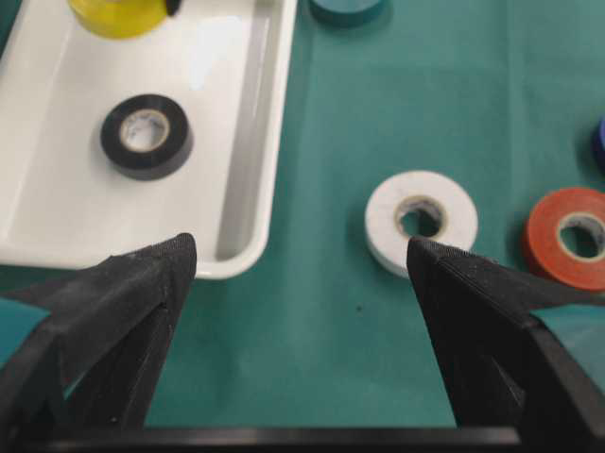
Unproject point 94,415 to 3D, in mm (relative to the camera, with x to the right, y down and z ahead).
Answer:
(-41, 40, 123)

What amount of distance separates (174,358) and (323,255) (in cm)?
12.7

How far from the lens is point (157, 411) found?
396 millimetres

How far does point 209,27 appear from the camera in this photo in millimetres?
522

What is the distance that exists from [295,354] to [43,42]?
332mm

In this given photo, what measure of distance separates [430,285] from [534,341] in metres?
0.053

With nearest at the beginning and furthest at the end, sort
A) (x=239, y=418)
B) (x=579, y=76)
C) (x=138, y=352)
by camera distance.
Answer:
(x=138, y=352) < (x=239, y=418) < (x=579, y=76)

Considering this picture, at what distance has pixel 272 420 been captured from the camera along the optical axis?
39.2cm

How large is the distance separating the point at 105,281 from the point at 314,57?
0.422m

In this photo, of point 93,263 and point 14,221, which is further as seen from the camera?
point 14,221

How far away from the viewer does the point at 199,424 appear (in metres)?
0.393

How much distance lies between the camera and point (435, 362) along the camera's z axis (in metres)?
0.401

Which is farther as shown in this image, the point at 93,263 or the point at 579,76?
the point at 579,76

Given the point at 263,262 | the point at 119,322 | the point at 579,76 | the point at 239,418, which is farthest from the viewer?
the point at 579,76

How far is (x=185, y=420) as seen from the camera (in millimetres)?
393

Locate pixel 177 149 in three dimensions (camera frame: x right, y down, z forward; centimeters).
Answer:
(-8.7, -5.5, 45.2)

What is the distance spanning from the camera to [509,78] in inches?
19.23

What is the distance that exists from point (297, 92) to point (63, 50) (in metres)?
0.208

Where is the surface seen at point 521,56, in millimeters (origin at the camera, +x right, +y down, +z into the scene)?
(189, -138, 497)

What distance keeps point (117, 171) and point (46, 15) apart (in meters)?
0.157

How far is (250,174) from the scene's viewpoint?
46.1 centimetres

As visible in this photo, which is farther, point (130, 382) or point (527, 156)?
point (527, 156)

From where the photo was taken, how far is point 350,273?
42.9 cm
